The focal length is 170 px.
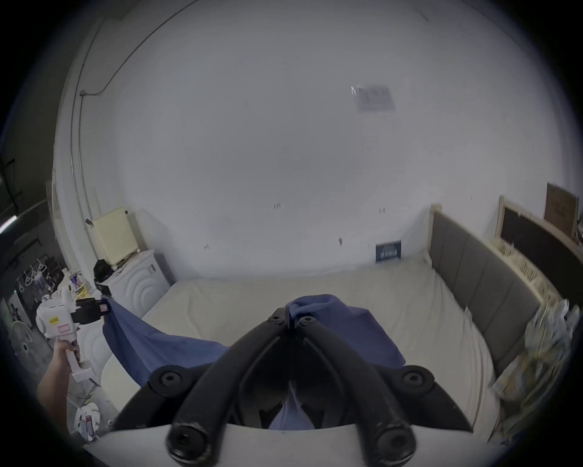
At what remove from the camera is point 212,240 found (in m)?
1.225

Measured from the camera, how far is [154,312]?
0.927 m

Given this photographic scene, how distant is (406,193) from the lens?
86.0cm

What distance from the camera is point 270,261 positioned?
1197 mm

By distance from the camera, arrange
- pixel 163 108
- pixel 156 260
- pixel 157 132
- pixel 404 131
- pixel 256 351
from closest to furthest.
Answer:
1. pixel 256 351
2. pixel 404 131
3. pixel 163 108
4. pixel 157 132
5. pixel 156 260

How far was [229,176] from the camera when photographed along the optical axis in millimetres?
1011

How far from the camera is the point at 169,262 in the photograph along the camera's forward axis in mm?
1453

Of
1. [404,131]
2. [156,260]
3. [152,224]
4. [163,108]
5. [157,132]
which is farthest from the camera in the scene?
[156,260]

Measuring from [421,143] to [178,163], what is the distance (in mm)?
1618

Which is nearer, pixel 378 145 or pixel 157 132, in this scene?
pixel 378 145

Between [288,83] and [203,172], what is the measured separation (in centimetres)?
78.2

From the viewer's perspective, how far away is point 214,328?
77.7 cm

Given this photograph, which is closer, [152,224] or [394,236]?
[394,236]

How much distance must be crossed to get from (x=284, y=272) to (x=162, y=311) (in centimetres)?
95.3

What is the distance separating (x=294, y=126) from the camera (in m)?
0.837

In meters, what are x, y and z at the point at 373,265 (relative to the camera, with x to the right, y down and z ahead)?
(0.524, 0.204, 1.011)

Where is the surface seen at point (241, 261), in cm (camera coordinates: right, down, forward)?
(-37.3, 21.0, 124.6)

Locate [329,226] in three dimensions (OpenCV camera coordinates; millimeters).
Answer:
(228, -47, 1028)

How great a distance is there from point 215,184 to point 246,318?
0.851m

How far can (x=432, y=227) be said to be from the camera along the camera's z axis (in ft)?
2.633

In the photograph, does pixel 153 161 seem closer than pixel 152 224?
Yes

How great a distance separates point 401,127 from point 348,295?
38.58 inches

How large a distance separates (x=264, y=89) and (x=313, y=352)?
113.8cm
